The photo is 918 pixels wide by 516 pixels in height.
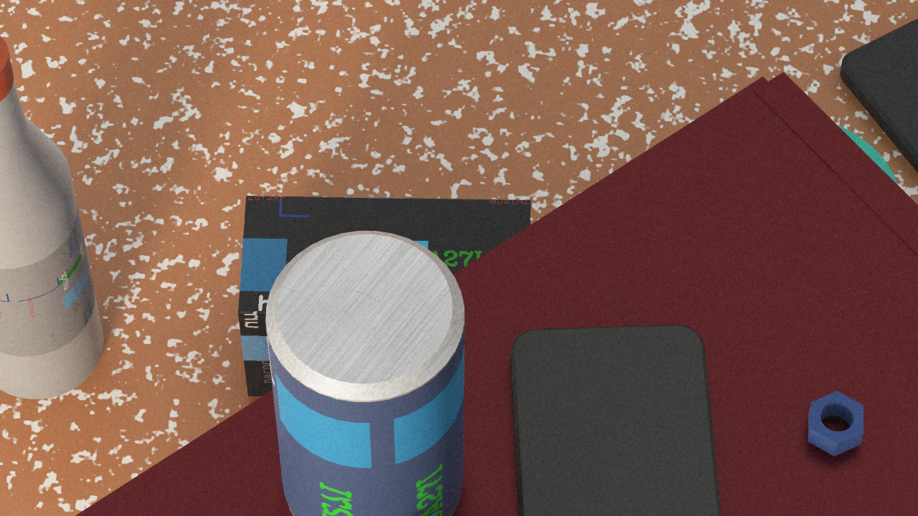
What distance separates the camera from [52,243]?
124.2 centimetres

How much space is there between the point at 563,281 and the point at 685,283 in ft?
0.15

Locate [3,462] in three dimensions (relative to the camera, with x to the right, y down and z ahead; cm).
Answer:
(-21.1, 9.5, 132.2)

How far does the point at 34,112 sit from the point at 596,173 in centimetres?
28.3

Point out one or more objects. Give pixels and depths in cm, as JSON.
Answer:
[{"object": "nut", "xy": [839, 409], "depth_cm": 105.4}]

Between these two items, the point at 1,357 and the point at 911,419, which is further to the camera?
the point at 1,357

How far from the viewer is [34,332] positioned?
129.0cm

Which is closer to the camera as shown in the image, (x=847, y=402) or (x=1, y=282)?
(x=847, y=402)

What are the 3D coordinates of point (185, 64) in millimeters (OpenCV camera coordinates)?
(-139, -98, 1444)

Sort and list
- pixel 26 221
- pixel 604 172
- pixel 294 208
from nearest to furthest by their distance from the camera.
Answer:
pixel 26 221 → pixel 294 208 → pixel 604 172

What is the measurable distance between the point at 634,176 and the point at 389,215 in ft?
0.70

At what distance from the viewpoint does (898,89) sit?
55.99 inches

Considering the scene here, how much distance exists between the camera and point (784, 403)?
1.06 meters

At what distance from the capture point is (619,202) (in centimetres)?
111.0

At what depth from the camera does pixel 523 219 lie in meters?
1.30

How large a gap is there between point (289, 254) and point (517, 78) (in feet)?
0.67

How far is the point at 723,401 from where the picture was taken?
1062mm

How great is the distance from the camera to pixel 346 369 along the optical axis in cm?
92.8
